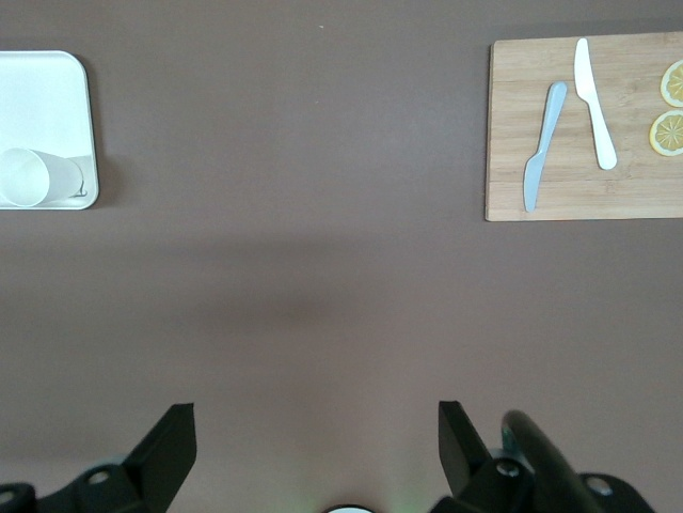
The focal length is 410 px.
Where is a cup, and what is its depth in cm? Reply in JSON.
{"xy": [34, 176], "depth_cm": 57.2}
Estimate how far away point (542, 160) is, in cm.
56.5
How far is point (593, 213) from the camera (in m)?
0.579
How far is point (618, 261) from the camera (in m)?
0.598
